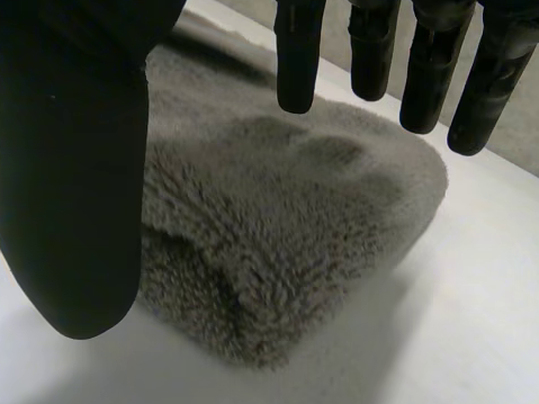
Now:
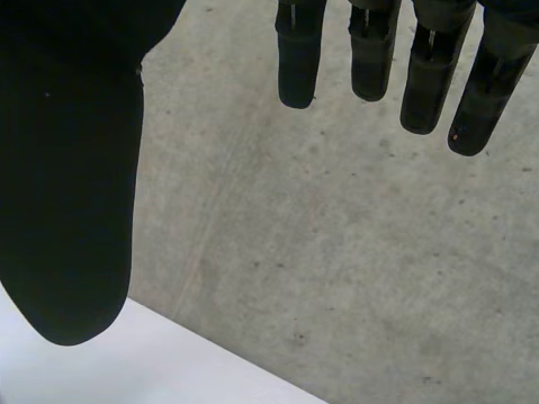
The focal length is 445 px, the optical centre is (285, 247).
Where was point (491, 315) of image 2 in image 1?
out of view
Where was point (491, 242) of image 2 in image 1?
out of view
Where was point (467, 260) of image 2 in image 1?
out of view
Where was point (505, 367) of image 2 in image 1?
out of view
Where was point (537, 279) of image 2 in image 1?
out of view
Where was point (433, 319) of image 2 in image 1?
out of view
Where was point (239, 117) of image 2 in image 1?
out of view
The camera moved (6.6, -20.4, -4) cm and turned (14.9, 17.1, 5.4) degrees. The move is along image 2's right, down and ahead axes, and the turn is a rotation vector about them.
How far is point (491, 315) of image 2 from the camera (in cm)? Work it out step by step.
In image 1: out of view, so can't triangulate
Depth ≈ 64.4 cm
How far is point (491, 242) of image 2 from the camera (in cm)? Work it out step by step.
In image 1: out of view, so can't triangulate
Depth ≈ 63.4 cm
